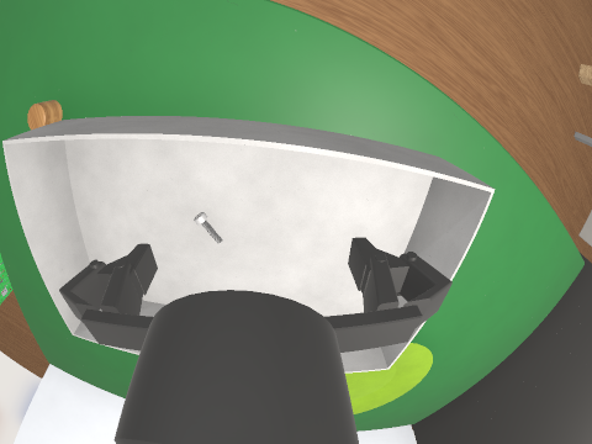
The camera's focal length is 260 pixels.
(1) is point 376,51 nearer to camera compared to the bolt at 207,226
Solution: yes
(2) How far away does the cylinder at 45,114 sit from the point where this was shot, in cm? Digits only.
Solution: 10.9
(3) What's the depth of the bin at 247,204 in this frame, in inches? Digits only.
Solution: 7.1
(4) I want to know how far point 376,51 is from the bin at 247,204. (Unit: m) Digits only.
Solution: 0.139
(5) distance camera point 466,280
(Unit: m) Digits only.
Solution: 0.253
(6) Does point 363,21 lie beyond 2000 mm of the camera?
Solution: no
